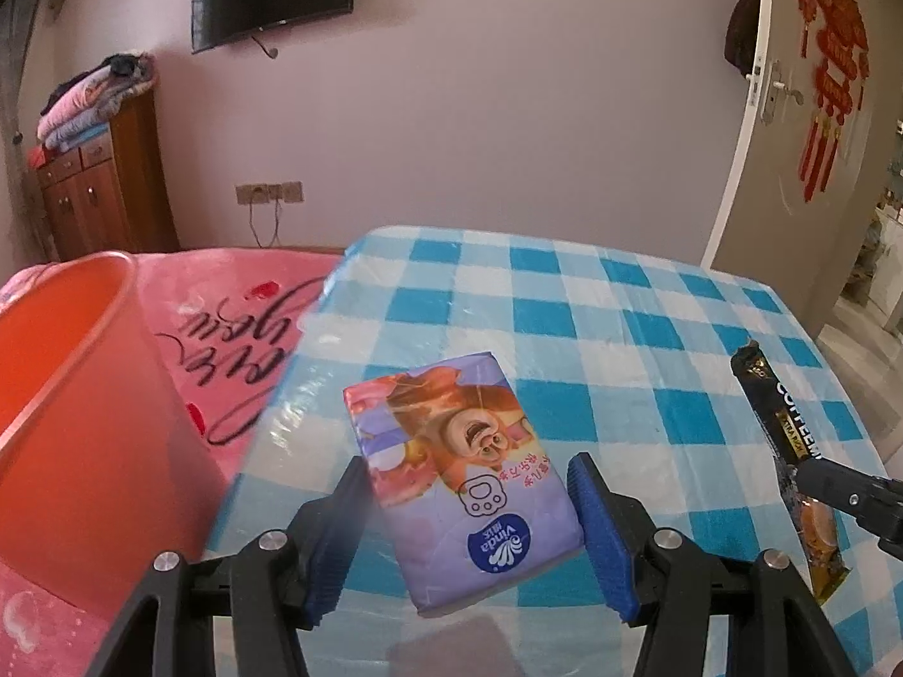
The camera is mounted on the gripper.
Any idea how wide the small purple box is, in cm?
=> 4.9 cm.
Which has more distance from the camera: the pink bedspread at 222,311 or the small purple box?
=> The pink bedspread.
